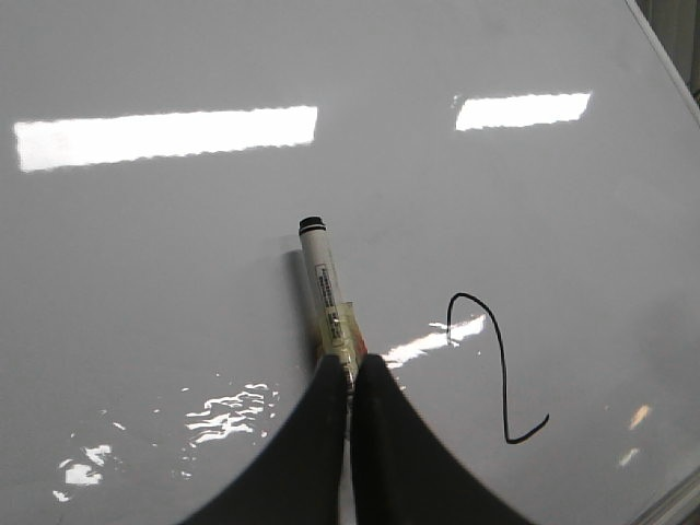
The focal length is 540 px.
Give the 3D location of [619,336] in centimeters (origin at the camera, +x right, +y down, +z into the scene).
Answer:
(19.5, 6.9, 39.5)

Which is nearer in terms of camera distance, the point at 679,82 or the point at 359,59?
the point at 359,59

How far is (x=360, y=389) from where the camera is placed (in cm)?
9.7

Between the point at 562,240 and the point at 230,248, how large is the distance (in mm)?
255

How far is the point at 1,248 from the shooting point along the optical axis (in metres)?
0.23

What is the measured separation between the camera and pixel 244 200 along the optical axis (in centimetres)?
29.7

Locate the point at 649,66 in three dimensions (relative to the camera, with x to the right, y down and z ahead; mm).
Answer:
(325, -190, 594)

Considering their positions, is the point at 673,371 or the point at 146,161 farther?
the point at 673,371

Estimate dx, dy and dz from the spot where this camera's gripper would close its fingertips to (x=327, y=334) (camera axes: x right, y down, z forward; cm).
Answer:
(-1.1, 1.4, 15.6)

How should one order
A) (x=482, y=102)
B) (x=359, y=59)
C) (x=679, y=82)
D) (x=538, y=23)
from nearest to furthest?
1. (x=359, y=59)
2. (x=482, y=102)
3. (x=538, y=23)
4. (x=679, y=82)

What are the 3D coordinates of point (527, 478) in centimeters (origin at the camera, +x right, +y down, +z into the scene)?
(10.0, 13.4, 30.7)

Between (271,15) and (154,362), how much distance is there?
241mm

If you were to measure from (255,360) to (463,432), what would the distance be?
124 mm

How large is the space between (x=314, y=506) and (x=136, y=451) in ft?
0.65

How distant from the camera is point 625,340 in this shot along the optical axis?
0.40m

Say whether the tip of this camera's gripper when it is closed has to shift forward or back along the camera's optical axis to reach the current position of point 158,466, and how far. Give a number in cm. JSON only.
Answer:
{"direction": "forward", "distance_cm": 11.5}

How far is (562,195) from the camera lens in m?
0.43

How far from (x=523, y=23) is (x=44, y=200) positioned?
43.8 centimetres

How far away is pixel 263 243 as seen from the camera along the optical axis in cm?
29.2

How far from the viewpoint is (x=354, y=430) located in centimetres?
9.8

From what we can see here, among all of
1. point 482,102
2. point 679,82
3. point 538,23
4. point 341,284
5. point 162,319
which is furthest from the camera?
point 679,82

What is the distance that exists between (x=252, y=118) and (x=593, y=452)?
294mm

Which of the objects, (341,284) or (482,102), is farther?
(482,102)

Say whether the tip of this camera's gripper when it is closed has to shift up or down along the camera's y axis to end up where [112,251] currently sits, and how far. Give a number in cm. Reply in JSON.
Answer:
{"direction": "up", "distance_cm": 2.8}

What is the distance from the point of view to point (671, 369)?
0.41m

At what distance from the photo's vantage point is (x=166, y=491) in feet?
0.75

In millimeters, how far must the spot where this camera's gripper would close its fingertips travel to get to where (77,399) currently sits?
163
